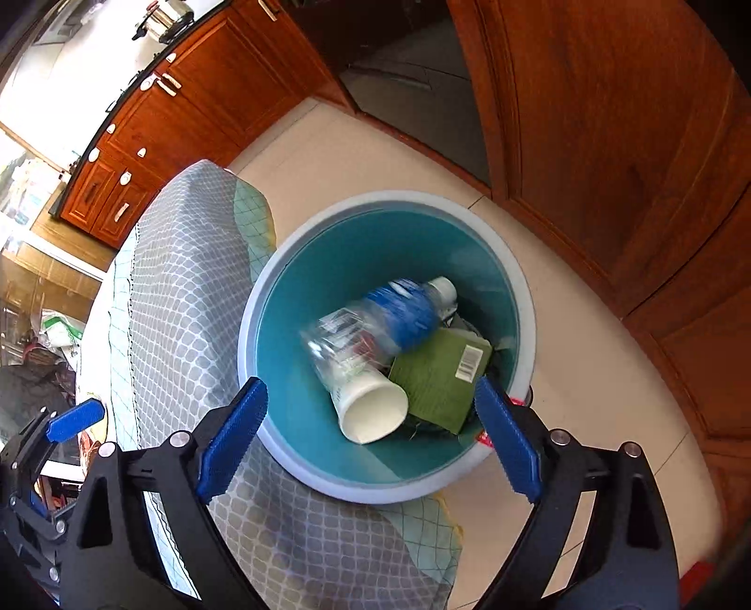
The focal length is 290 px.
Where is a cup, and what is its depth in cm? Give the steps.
Pixel: (370, 412)
Opposite edges: (338, 424), (400, 387)
Size in the image = sqrt((400 - 338)**2 + (424 - 387)**2) = 72 px
Actual size ~ 6.8 cm
Depth = focal length * actual size / size in the image = 290 * 6.8 / 72 = 27.4 cm
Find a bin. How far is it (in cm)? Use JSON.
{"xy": [523, 300], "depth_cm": 15.5}
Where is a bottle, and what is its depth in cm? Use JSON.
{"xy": [399, 319], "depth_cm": 26.4}
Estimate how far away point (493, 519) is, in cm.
43.0
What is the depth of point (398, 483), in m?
0.156
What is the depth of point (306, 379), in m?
0.294
